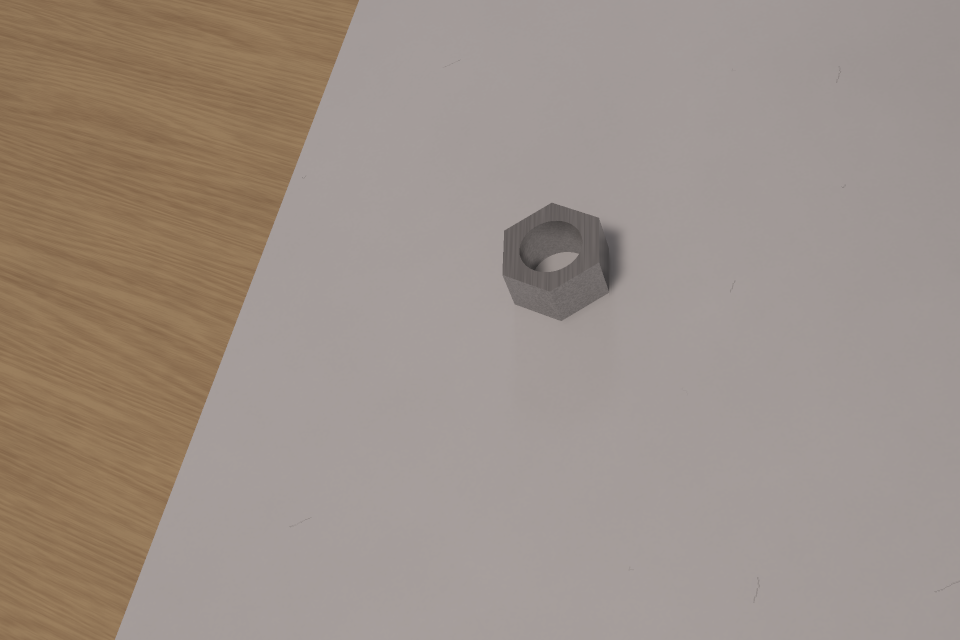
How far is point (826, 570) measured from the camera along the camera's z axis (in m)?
0.273

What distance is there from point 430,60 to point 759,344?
11.3 cm

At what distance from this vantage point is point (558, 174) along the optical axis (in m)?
0.340

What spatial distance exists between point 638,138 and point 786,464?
0.086 meters

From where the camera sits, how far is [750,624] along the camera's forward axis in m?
0.271

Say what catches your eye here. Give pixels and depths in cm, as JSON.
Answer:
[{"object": "nut", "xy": [548, 241], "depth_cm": 32.5}]

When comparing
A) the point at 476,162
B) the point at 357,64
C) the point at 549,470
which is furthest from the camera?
the point at 357,64

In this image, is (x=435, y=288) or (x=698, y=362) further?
(x=435, y=288)

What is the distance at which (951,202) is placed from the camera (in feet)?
1.017

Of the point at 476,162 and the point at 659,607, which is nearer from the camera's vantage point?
the point at 659,607

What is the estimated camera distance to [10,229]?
0.785m

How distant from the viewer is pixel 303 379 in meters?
0.326

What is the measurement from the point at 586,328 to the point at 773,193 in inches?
1.85

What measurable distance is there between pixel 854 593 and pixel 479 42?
161mm

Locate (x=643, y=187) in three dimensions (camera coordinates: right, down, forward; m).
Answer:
(0.034, -0.027, 0.332)

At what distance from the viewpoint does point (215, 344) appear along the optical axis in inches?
27.84

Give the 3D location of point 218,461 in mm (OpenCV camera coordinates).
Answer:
(-52, 28, 320)

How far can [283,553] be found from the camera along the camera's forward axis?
0.996ft
